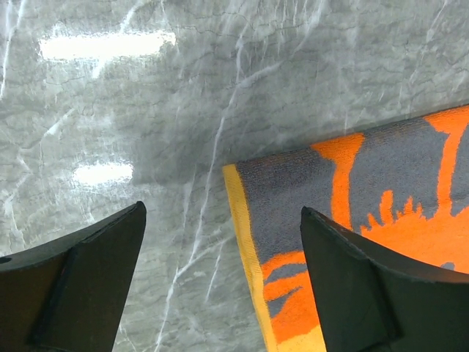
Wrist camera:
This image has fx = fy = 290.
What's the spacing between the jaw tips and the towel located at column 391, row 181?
141 millimetres
